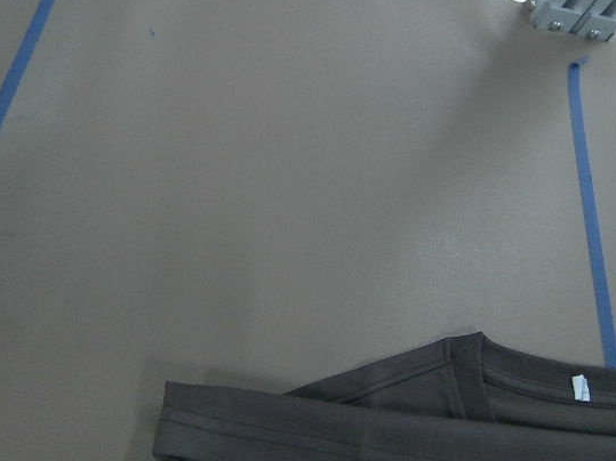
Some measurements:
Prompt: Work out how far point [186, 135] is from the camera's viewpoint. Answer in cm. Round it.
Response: 34 cm

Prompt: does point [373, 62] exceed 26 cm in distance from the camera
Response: yep

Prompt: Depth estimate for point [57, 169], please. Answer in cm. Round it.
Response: 32 cm

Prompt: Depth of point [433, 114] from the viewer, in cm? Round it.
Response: 38 cm

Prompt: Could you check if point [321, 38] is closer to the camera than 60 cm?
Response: yep

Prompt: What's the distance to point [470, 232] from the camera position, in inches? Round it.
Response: 14 in

